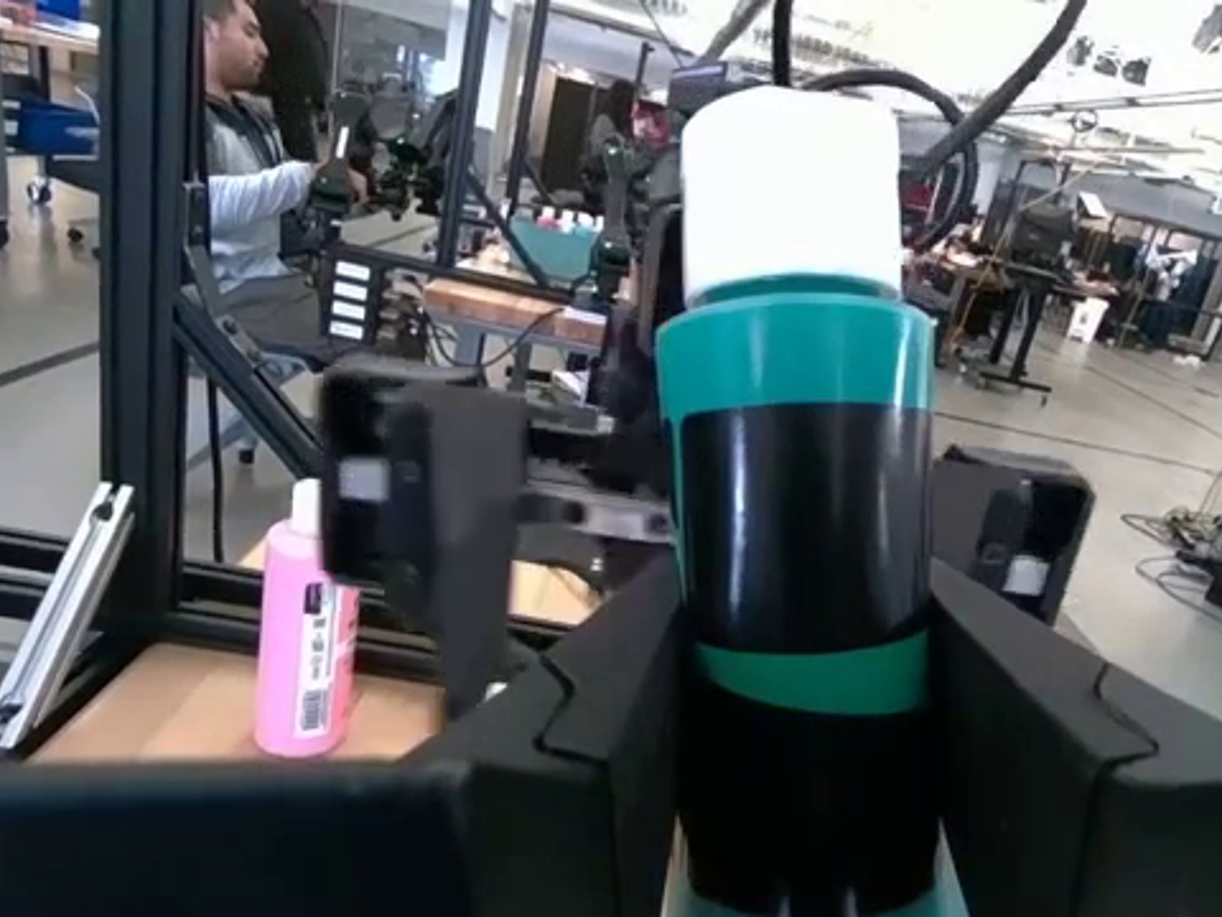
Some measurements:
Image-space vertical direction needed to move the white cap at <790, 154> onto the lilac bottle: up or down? down
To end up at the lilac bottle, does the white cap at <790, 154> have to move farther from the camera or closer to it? farther
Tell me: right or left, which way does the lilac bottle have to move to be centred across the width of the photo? right
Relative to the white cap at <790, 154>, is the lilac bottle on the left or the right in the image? left
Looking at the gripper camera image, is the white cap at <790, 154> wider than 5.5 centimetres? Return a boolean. false
